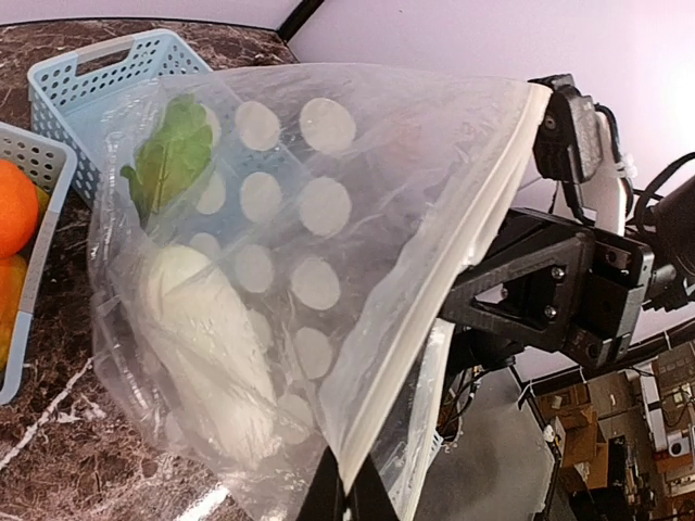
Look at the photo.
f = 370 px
Which is closer to the camera if you compare the surface at column 49, row 411 and the surface at column 575, row 253?
=> The surface at column 575, row 253.
How far does the zipper at column 456, row 250 lie from the point of view of this shot (mm)?
=> 94 millimetres.
Could you check which is nearer to the camera, the surface at column 608, row 497 or the surface at column 520, row 467?
=> The surface at column 520, row 467.
What's the camera depth reading for the surface at column 535, row 428 (mm)?
=> 739 millimetres.
Find out if the surface at column 228, row 332 is farther than 300 millimetres from the camera
=> No.
What's the camera's distance to the surface at column 546, row 340 (mm)?
=> 170 millimetres.
Based on this photo, what's the distance between the surface at column 575, row 253 and the zipper at column 456, row 250 (mm)?
=> 105 millimetres.
